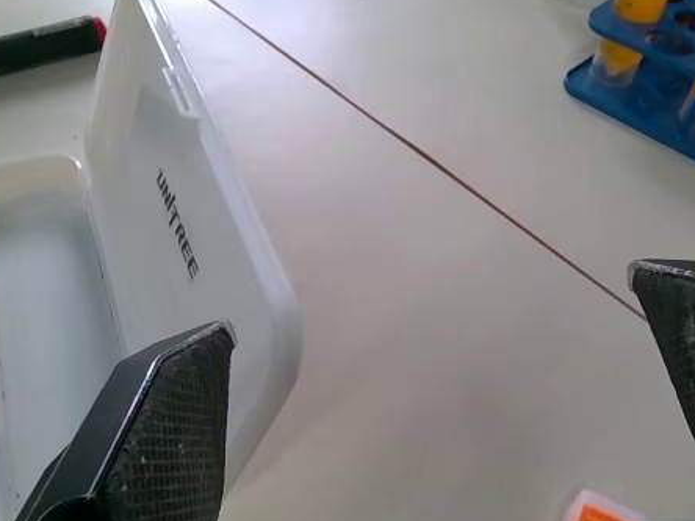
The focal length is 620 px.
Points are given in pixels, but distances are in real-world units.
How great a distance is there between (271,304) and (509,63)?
0.324 metres

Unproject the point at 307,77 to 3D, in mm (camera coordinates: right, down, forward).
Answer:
(-23, -107, 371)

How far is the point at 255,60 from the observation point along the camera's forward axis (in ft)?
1.232

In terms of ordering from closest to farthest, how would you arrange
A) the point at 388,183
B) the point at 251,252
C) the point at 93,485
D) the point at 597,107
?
the point at 93,485 < the point at 251,252 < the point at 388,183 < the point at 597,107

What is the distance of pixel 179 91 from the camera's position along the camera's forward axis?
0.647 feet

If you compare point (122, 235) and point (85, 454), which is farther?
point (122, 235)

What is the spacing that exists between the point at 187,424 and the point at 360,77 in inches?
12.83

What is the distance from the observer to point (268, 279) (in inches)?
5.93

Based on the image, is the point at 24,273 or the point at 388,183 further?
the point at 388,183

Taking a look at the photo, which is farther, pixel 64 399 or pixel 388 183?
pixel 388 183

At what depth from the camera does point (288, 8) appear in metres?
0.421

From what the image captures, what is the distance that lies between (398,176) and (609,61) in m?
0.163

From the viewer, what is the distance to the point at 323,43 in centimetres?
39.8

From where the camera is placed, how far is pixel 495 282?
282 millimetres

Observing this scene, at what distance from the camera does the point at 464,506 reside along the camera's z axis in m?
0.208

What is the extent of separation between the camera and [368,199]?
308mm

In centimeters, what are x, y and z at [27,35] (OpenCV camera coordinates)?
(-18.1, -12.7, 36.4)

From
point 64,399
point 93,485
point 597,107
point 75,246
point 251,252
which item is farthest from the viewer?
point 597,107

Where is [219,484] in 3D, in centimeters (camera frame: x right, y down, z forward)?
(-1.9, 3.3, 8.9)

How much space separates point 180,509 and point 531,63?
15.88 inches

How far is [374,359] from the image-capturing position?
0.803 ft

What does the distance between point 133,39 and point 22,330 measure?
11.5cm

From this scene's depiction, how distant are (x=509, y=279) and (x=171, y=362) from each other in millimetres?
227
